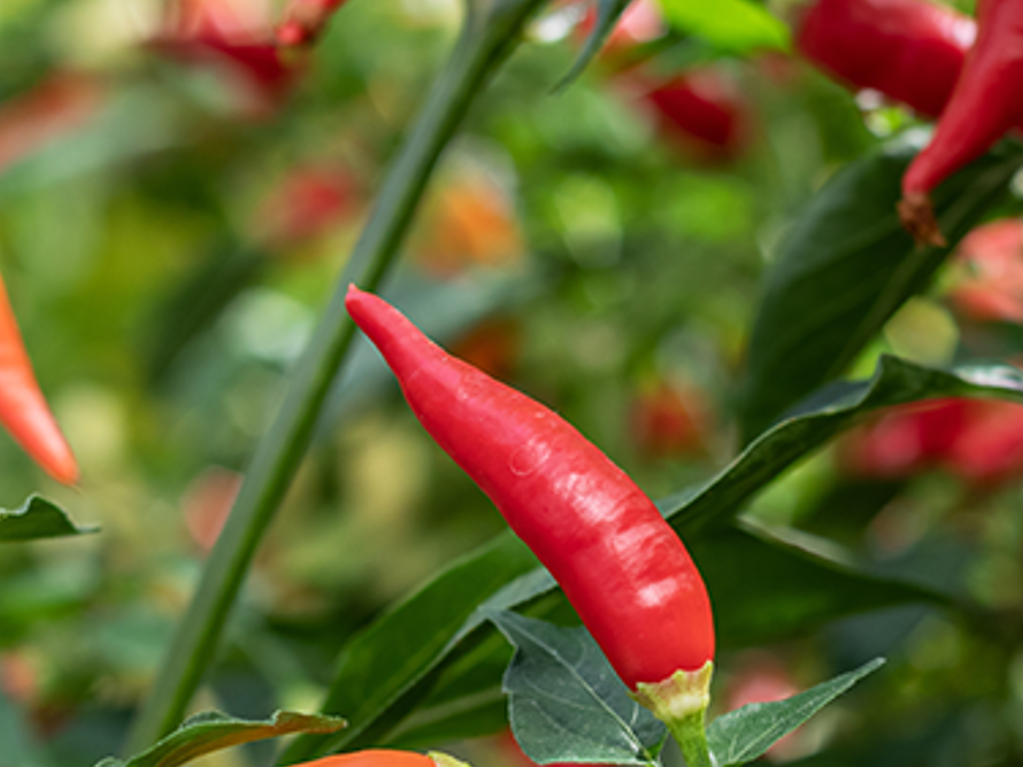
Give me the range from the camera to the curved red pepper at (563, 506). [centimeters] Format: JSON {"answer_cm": 24}
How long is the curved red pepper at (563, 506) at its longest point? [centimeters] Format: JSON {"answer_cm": 5}
